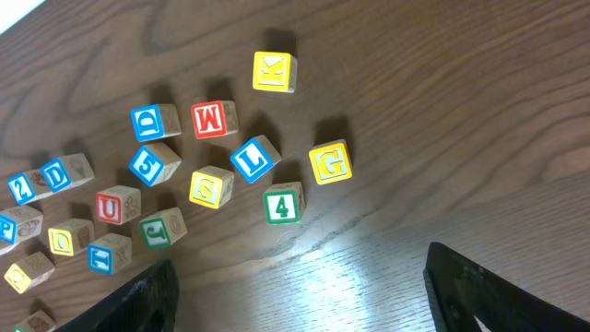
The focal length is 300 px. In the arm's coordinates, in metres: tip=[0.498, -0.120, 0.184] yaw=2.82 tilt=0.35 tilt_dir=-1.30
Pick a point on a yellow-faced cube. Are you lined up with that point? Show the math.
Yellow-faced cube: at (328, 155)
Spot straight below the gripper: (331, 180)
Offset right in the image ≈ -0.003 m
Offset up in the image ≈ 0.021 m
Image right, in the arm's axes = (cos(yaw), sin(yaw)) = (cos(2.82), sin(2.82)) = (-0.949, 0.316)
Image up, in the arm's axes = (-sin(yaw), cos(yaw)) = (-0.316, -0.949)
Move = offset right × image right + offset up × image up = -0.003 × (-0.949, 0.316) + 0.021 × (-0.316, -0.949) = (-0.004, -0.021) m
Goal = tip + move = (0.498, -0.120) + (-0.004, -0.021) = (0.494, -0.141) m
Length of the move = √((-0.004)² + (-0.021)²) = 0.021 m
Lined up (within 0.02 m)? 0.021 ≥ 0.02, so no
